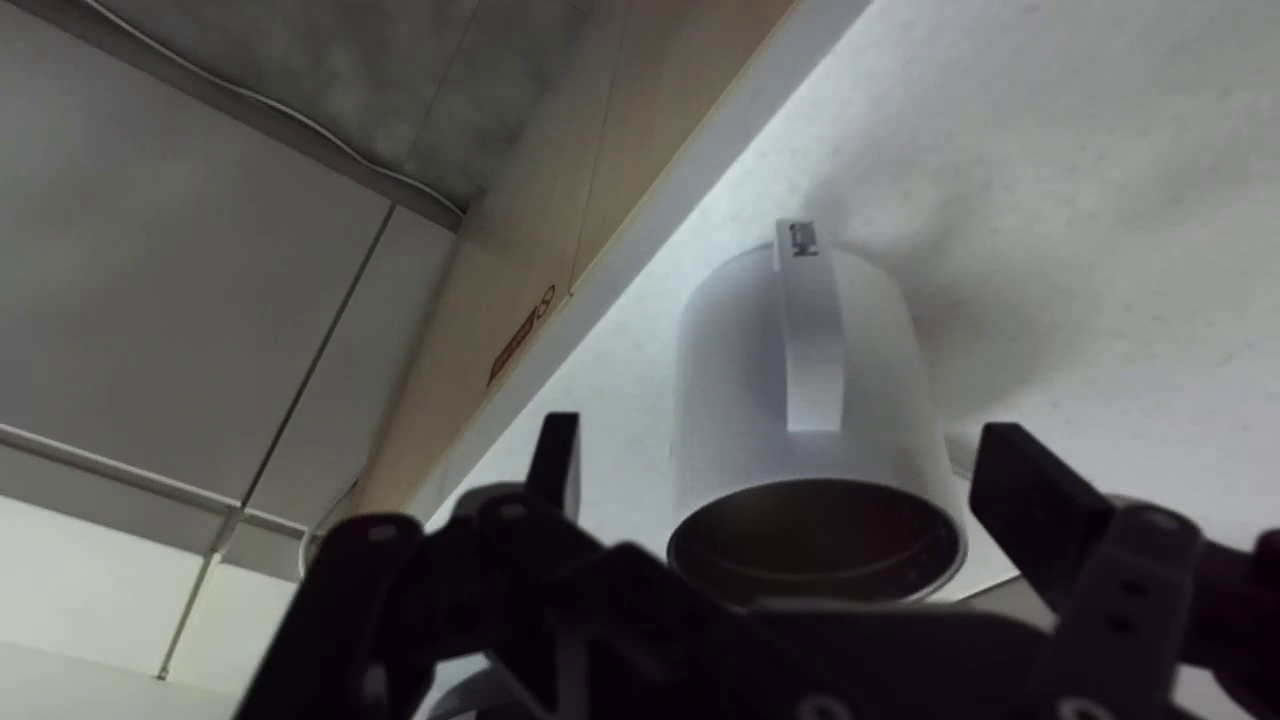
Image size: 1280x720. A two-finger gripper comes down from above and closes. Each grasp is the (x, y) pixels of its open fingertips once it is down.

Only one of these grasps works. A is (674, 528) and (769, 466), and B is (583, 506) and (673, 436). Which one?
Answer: A

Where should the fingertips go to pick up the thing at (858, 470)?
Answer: [[646, 447], [954, 407]]

